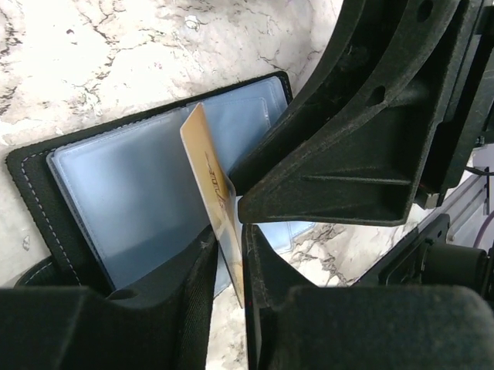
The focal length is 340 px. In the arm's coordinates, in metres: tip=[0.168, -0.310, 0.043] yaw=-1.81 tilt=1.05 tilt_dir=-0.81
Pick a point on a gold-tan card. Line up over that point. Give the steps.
Gold-tan card: pixel (214, 185)
Spot straight below the gripper: (186, 222)
Gap right in the picture ≈ -0.003 m
Gap up in the picture ≈ 0.020 m
Picture right, in the arm's axes = (cos(yaw), sin(yaw)) = (cos(-1.81), sin(-1.81)) = (-0.237, -0.972)
Picture up, in the arm's axes = (-sin(yaw), cos(yaw)) = (0.972, -0.237)
Move = gap right · picture right + gap up · picture up = -0.003 · (-0.237, -0.972) + 0.020 · (0.972, -0.237) = (0.020, -0.002) m
Goal = tip + move = (0.168, -0.310) + (0.020, -0.002) = (0.188, -0.312) m
Distance to move = √(0.020² + (-0.002)²) = 0.02010 m
Lined up before the move (within 0.02 m)? 0.02010 ≥ 0.02, so no
